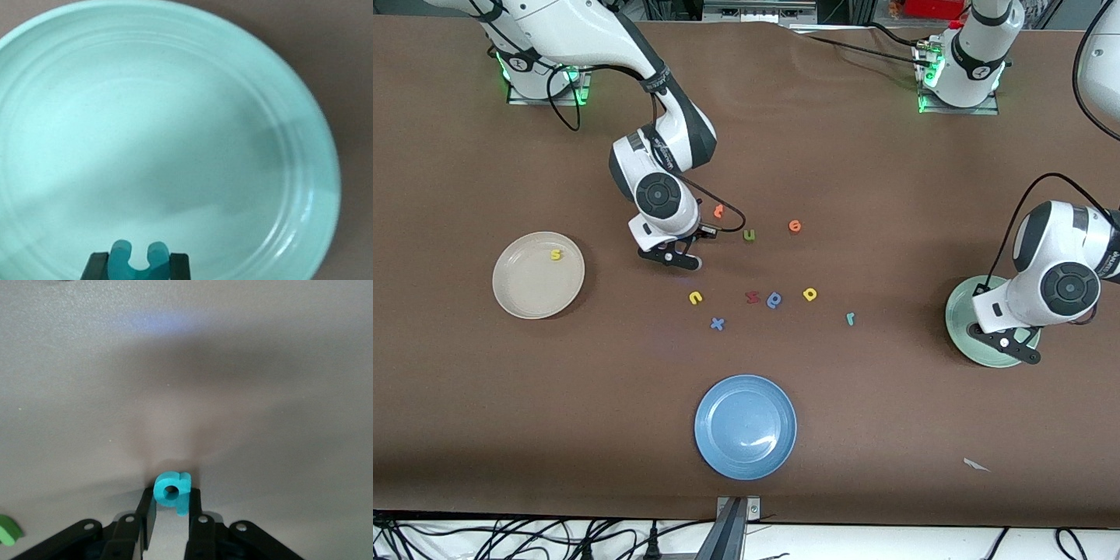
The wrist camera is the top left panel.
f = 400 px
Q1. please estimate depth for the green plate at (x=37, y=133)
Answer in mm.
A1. 203 mm or so.

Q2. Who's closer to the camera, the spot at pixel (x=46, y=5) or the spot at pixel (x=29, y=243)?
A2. The nearer one is the spot at pixel (x=46, y=5).

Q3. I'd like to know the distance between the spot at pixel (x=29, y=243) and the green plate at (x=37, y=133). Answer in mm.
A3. Estimated: 67 mm.

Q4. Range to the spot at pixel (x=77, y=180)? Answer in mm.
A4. The spot at pixel (x=77, y=180) sits about 212 mm away.

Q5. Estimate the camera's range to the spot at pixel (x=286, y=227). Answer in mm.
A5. 210 mm.

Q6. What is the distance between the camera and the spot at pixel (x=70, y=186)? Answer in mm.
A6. It's about 214 mm away.

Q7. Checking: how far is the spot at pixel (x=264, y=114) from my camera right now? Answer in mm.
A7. I'd estimate 188 mm.

